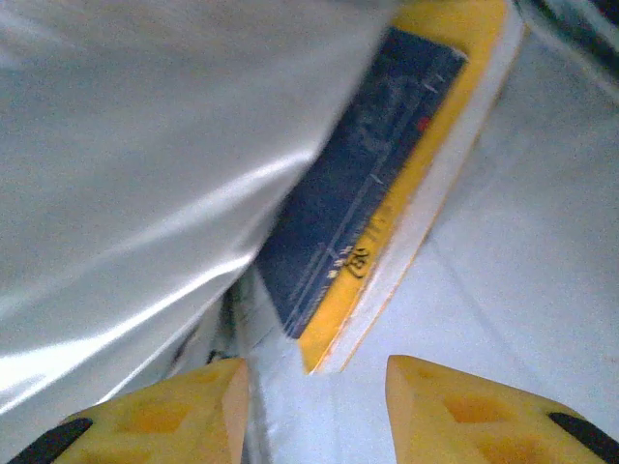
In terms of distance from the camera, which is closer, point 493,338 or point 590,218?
point 590,218

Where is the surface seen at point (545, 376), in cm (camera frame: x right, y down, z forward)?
(9.0, 5.6, 14.4)

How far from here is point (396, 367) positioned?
8.3 centimetres

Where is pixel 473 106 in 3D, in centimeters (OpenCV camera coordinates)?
(7.5, -5.8, 17.4)

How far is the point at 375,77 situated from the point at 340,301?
125mm

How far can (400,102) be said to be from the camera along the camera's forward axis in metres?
0.189

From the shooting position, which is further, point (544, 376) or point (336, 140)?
point (336, 140)

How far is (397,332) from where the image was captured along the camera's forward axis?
0.683ft

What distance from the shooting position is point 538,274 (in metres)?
0.150

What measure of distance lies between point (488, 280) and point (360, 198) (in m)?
0.076

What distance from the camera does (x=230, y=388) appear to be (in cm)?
7.7

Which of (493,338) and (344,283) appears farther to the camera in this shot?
(344,283)

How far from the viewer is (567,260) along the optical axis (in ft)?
0.466

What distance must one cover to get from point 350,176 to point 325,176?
0.076 feet

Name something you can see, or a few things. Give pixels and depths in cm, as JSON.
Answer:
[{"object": "flat book", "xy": [358, 193], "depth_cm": 20.6}]

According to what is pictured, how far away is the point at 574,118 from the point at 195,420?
169 mm

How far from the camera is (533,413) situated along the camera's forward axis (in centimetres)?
6.3

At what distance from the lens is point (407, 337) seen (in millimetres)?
202
